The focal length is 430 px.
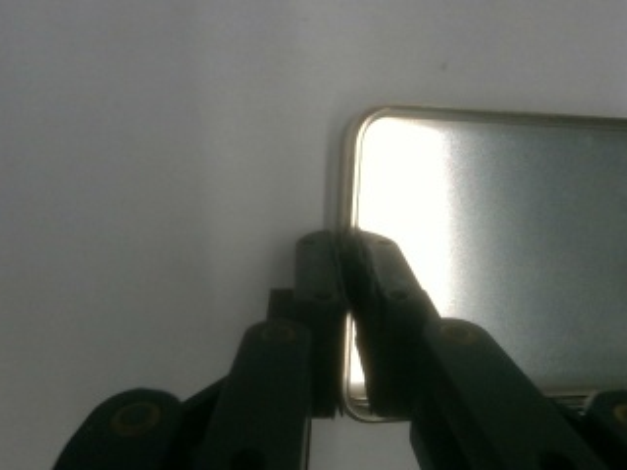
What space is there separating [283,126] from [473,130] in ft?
0.162

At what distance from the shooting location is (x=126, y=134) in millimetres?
97

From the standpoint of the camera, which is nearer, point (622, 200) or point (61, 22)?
point (61, 22)

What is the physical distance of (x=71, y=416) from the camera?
0.345ft

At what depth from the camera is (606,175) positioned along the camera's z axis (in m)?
0.120

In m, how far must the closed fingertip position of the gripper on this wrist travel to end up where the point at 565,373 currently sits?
0.070

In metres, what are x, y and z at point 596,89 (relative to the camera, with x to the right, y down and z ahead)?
(0.076, -0.039, 0.115)

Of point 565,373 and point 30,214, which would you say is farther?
point 565,373

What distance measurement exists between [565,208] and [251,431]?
109 mm

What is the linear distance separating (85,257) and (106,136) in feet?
0.096

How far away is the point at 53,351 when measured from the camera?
0.102 m

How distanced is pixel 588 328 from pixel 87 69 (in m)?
0.150

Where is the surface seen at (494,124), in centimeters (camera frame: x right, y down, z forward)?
(4.7, -2.9, 11.2)

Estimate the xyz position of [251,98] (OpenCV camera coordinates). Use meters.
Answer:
(-0.015, -0.032, 0.100)

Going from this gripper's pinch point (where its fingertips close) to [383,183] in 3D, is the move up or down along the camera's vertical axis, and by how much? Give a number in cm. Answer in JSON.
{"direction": "up", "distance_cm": 2.2}

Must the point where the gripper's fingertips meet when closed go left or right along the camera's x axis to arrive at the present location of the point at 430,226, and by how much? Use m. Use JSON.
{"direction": "right", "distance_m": 0.024}

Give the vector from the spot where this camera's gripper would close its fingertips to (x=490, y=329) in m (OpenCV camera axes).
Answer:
(0.044, 0.018, 0.008)

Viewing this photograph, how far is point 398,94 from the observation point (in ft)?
0.349

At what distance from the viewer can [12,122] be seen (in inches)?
3.65

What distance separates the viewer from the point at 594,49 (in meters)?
0.114

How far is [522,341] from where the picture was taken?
12.3cm

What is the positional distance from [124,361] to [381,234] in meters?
0.072

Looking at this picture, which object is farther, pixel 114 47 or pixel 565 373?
pixel 565 373

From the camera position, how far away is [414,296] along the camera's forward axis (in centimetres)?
7.5

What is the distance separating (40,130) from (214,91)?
0.131 feet
